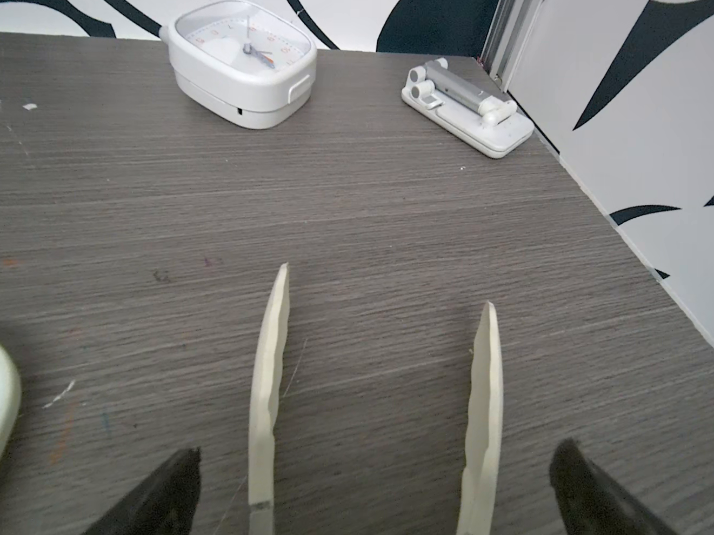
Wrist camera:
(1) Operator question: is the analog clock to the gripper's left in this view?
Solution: yes
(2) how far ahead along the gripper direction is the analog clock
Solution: 21.7 centimetres
